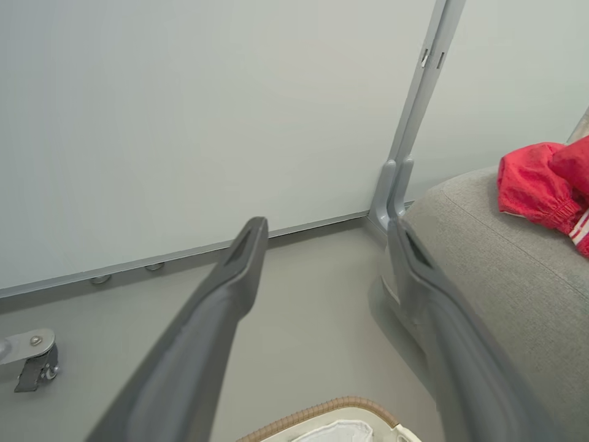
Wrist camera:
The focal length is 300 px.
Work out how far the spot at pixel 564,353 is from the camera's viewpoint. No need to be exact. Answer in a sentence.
The camera depth at the spot at pixel 564,353 is 32 centimeters.
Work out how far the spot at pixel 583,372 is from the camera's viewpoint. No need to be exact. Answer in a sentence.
The camera depth at the spot at pixel 583,372 is 30 centimeters.
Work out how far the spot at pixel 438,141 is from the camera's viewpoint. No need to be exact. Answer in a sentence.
The camera depth at the spot at pixel 438,141 is 80 centimeters.
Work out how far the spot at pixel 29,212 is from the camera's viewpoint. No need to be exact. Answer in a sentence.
The camera depth at the spot at pixel 29,212 is 47 centimeters.
